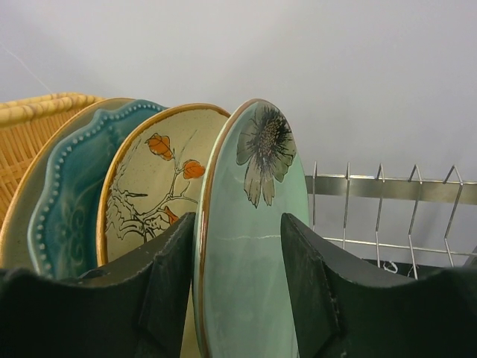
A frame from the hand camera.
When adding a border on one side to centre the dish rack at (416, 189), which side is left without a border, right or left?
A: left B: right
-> A
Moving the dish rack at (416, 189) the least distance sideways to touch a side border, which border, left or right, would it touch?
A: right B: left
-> A
